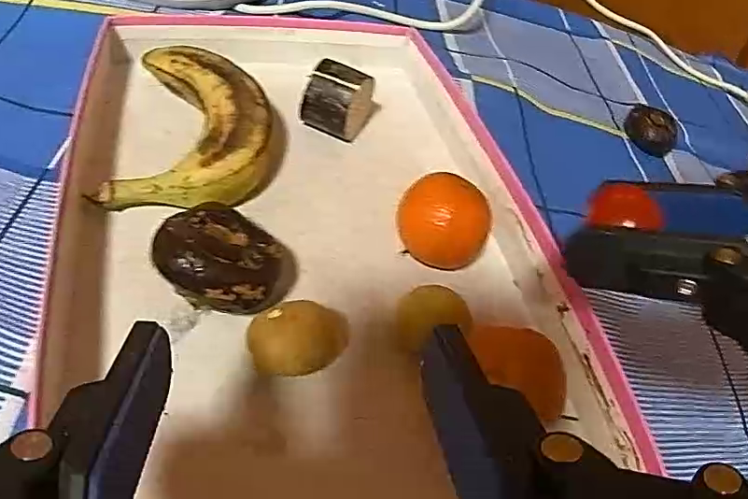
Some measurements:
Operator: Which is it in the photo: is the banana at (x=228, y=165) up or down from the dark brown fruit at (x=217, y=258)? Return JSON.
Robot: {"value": "up"}
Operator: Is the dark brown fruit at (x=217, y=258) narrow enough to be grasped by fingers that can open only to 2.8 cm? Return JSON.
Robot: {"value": false}
